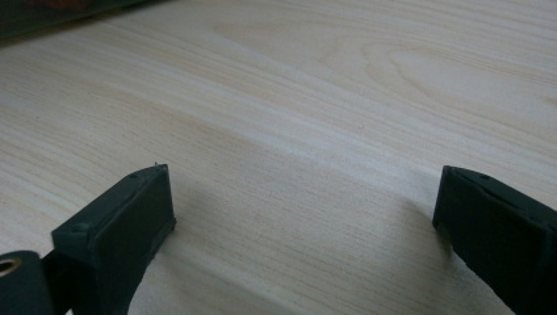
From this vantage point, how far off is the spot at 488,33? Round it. 14 cm
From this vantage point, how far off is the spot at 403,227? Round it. 10 cm
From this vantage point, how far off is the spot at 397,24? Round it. 15 cm
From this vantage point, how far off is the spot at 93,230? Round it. 5 cm
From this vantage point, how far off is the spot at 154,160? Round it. 11 cm
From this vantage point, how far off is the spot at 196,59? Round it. 13 cm
